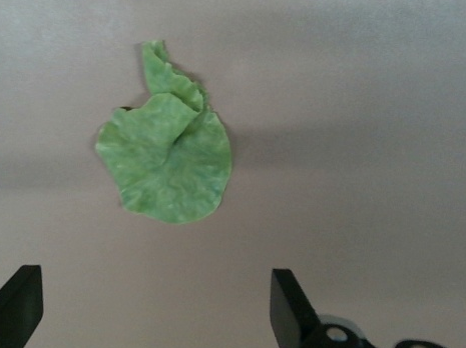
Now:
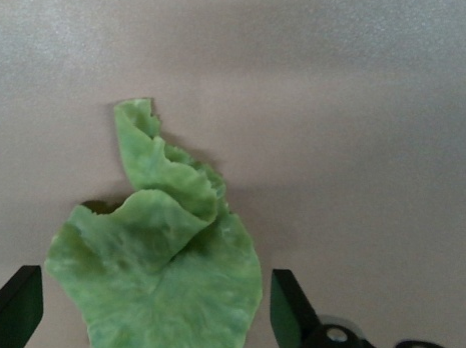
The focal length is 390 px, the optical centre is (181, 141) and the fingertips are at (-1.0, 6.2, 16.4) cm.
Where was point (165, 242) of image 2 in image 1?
[171, 127]
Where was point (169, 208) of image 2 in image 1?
[174, 103]
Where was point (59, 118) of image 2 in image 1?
[105, 52]
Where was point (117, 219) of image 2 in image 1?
[142, 112]
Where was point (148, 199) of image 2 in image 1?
[162, 99]
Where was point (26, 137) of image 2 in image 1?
[84, 65]
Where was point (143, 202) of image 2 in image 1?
[159, 101]
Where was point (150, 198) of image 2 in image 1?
[163, 98]
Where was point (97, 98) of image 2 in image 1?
[130, 40]
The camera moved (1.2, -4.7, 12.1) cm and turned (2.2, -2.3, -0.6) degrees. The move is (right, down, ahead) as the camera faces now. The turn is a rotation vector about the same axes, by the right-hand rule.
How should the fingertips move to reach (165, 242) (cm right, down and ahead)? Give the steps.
Match in image 1: (171, 127)
Lens distortion: small
Without the rotation = (171, 127) rotated by (-2.2, 2.3, 0.6) degrees = (187, 142)
Shift in y = 142 − 242 = -100 px
Pixels from centre = 142 − 141 = 1 px
Depth = (focal length × move down − pixels from centre × move ahead) / shift = (390 × (-4.7) − 1 × 12.1) / (-100) = (-1833 − 12.1) / (-100) = -1845.1 / (-100) = 18.5 cm
Right of the camera = (x − centre x) × depth / focal length = (165 − 181) × 18.5 / 390 = -0.8 cm
Down from the camera = (y − centre y) × depth / focal length = (242 − 141) × 18.5 / 390 = 4.8 cm
Offset = (right, down, depth) − fingertips = (-0.8, 4.8, 18.5) − (-1.0, 6.2, 16.4) = (0.2, -1.4, 2.1) cm
Between the fingers? no
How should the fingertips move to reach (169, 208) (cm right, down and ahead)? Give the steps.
Match in image 1: (174, 103)
Lens distortion: small
Without the rotation = (174, 103) rotated by (-2.2, 2.3, 0.6) degrees = (190, 118)
Shift in y = 118 − 208 = -90 px
Pixels from centre = 118 − 141 = -23 px
Depth = (focal length × move down − pixels from centre × move ahead) / shift = (390 × (-4.7) − (-23) × 12.1) / (-90) = (-1833 − (-278.3)) / (-90) = -1554.7 / (-90) = 17.3 cm
Right of the camera = (x − centre x) × depth / focal length = (169 − 181) × 17.3 / 390 = -0.5 cm
Down from the camera = (y − centre y) × depth / focal length = (208 − 141) × 17.3 / 390 = 3.0 cm
Offset = (right, down, depth) − fingertips = (-0.5, 3.0, 17.3) − (-1.0, 6.2, 16.4) = (0.5, -3.2, 0.9) cm
Between the fingers? no
